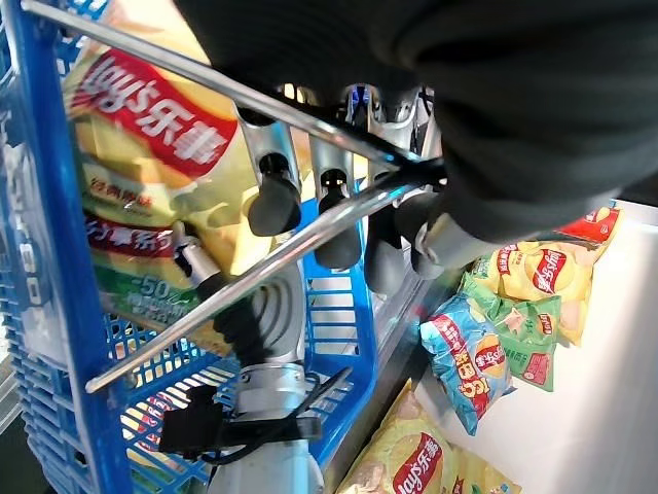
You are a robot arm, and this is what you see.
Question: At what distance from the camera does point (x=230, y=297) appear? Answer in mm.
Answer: 118

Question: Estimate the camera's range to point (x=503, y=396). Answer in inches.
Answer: 25.1

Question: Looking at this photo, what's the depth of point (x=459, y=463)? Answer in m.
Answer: 0.567

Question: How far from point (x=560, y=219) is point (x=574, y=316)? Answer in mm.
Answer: 711

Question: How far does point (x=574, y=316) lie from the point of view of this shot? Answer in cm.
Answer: 63.3

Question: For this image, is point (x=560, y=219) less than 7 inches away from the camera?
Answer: Yes.

